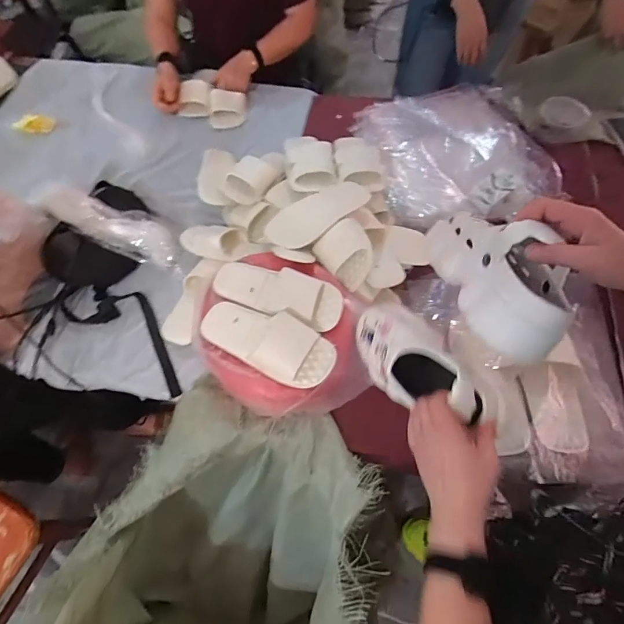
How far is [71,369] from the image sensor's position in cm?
78.5

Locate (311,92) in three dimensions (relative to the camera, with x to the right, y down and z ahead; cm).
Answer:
(-0.1, -70.7, 130.2)

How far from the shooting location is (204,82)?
47.33 inches

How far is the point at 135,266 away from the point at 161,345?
0.723ft

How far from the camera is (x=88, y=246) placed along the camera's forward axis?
875 millimetres

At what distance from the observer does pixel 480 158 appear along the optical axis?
103.6cm

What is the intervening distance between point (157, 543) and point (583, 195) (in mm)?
1412

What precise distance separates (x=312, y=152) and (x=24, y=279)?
0.68m

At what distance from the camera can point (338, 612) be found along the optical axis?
61.9 cm

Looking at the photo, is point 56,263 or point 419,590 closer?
point 56,263

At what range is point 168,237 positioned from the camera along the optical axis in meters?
0.92

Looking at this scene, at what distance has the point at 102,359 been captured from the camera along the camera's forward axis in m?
0.80

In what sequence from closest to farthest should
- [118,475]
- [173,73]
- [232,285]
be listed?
[232,285]
[173,73]
[118,475]

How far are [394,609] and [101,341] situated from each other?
3.755ft

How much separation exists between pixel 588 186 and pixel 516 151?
0.22 m

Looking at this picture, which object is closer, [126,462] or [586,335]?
[586,335]

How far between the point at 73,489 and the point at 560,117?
187.5 cm

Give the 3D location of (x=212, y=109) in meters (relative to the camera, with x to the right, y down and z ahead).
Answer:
(-0.289, -0.585, 1.167)

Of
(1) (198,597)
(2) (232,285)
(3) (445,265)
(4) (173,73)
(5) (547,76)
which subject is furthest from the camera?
(5) (547,76)

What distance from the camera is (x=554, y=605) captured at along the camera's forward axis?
11.15 inches

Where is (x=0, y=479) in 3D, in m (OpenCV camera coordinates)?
(-0.946, 0.509, 1.226)

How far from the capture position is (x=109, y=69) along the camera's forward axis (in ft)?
4.06

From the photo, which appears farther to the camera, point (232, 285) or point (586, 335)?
point (586, 335)
